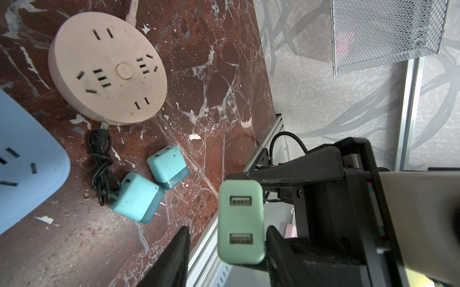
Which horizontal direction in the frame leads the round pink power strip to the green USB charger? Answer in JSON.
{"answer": "right"}
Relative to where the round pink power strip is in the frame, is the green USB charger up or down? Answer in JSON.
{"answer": "down"}
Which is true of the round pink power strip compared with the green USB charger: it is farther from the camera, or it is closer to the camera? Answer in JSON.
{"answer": "farther"}
